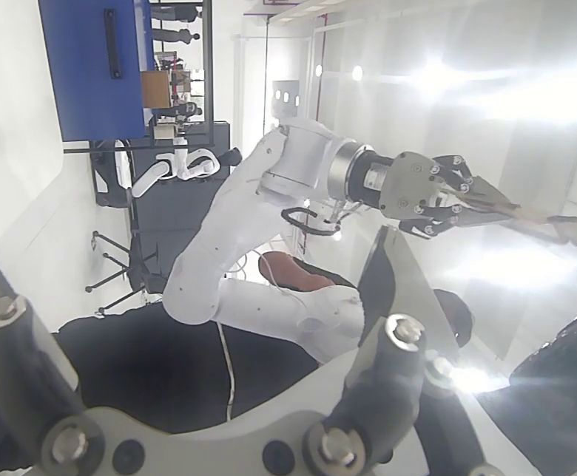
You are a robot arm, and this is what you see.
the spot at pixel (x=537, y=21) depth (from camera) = 3.66 m
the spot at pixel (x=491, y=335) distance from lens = 4.24 m
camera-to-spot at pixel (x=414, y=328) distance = 0.09 m
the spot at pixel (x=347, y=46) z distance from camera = 6.27 m
